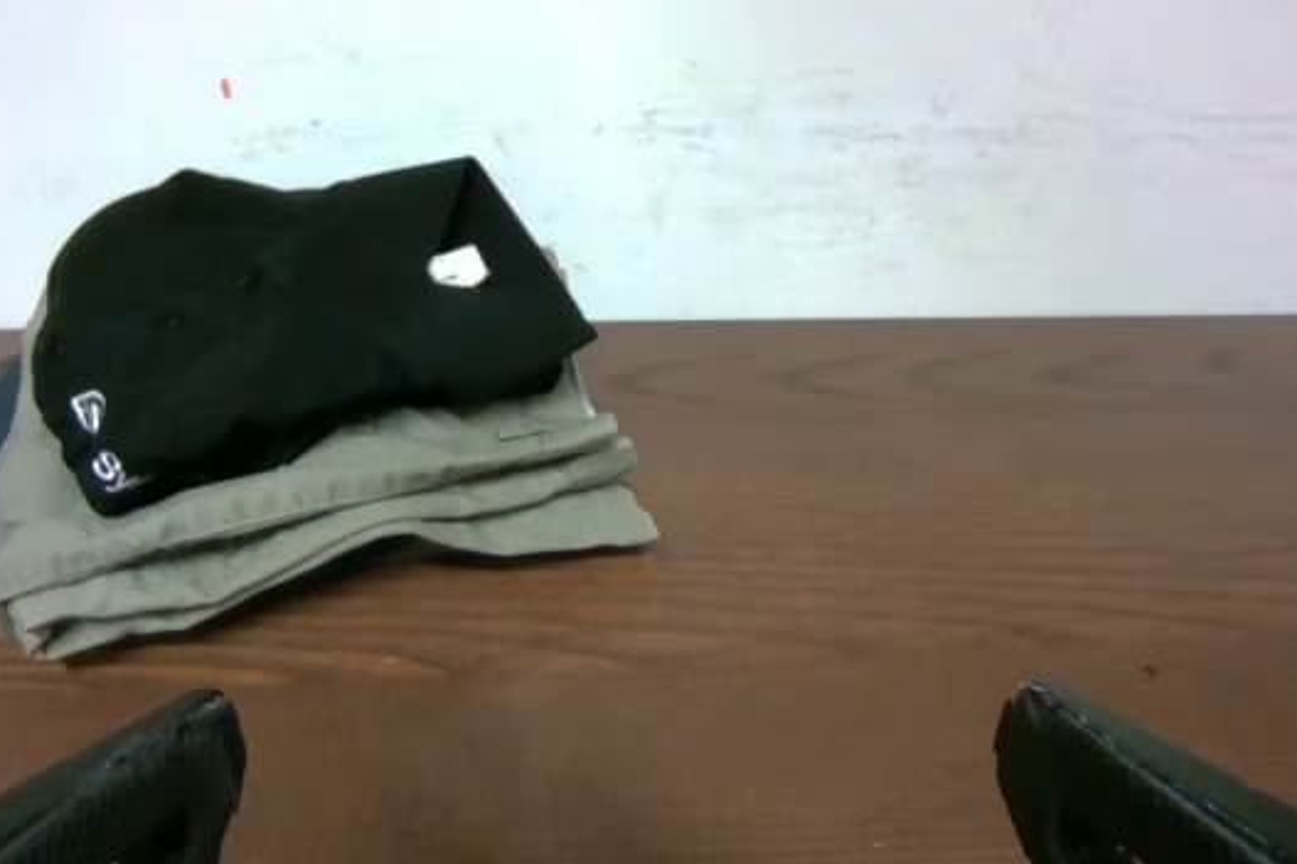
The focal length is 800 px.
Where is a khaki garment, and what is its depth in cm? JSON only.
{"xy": [488, 481], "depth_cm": 35.6}
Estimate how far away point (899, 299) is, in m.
0.622
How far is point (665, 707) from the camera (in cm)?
30.3
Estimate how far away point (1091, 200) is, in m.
0.591
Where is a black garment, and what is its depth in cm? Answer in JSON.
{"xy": [254, 321], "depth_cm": 33.3}
